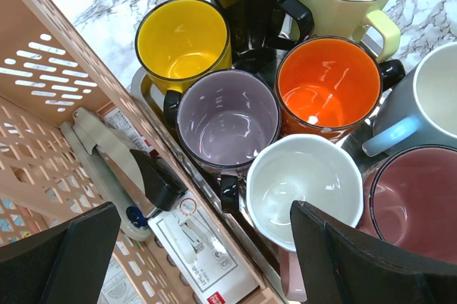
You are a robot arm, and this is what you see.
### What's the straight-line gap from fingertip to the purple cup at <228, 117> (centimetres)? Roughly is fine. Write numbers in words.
twenty centimetres

